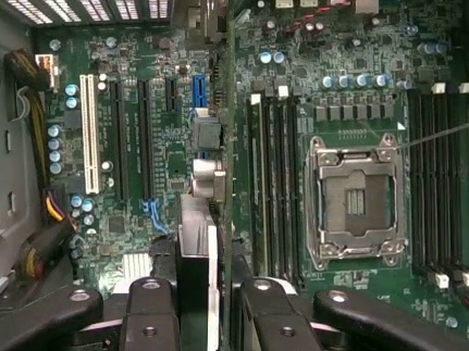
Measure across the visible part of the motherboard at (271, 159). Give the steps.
True span ≈ 31.7 cm
Edges: (51, 165), (466, 155)
Apparent span = √((466 − 51)² + (165 − 155)²) = 415 px
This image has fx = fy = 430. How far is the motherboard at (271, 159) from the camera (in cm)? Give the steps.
Depth = focal length × true span / apparent span = 430 × 31.7 / 415 = 32.8 cm
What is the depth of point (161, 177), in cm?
32.2
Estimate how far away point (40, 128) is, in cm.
30.8
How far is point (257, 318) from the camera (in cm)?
9.4
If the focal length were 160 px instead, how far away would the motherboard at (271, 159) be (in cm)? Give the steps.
Depth = focal length × true span / apparent span = 160 × 31.7 / 415 = 12.2 cm
